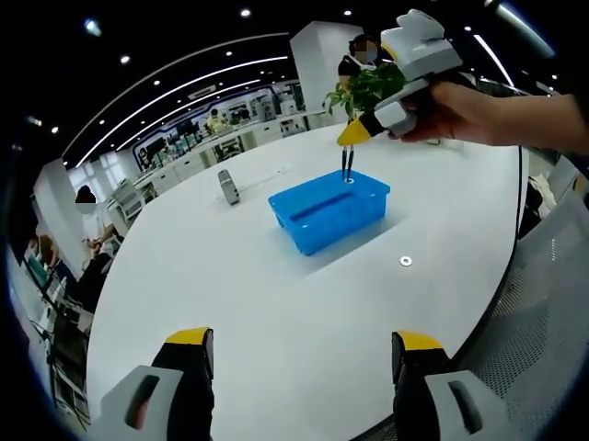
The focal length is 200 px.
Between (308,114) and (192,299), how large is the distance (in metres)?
2.965

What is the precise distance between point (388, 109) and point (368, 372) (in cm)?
24.9

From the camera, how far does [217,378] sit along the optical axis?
15.5cm

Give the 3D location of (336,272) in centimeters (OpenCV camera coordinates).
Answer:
(3.9, 4.4, 24.1)

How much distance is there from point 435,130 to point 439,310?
203 mm

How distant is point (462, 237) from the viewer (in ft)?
0.748

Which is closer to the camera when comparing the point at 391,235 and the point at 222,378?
the point at 222,378

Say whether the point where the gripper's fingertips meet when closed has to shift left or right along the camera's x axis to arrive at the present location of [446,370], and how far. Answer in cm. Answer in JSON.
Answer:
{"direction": "right", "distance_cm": 5.6}

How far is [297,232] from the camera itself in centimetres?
23.8

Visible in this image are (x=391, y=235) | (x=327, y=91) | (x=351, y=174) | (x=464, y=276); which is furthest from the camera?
(x=327, y=91)

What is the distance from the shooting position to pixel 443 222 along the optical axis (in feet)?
0.858

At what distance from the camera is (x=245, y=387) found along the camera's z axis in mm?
147

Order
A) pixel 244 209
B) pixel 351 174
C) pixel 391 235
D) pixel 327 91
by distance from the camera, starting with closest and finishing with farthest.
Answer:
1. pixel 391 235
2. pixel 351 174
3. pixel 244 209
4. pixel 327 91

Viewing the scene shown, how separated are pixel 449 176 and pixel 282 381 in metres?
0.527

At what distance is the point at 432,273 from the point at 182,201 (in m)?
0.754

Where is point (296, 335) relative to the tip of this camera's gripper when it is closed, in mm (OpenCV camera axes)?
(-13, 45, 71)

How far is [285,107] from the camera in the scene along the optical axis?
9.090 ft

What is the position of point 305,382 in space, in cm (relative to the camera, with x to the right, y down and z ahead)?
(-0.1, 13.6, 14.6)

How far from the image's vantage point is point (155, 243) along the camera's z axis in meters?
0.415

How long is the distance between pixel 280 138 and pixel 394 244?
102.08 inches

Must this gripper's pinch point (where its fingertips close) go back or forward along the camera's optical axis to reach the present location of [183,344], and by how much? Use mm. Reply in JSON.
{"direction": "back", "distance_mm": 40}

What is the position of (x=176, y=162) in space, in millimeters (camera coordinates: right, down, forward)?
(-1637, -961, 1921)

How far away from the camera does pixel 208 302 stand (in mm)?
241

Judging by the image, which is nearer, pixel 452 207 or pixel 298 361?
pixel 298 361

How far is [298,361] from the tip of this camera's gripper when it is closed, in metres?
0.081

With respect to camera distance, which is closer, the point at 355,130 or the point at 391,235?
the point at 355,130

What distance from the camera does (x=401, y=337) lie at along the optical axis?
0.289ft
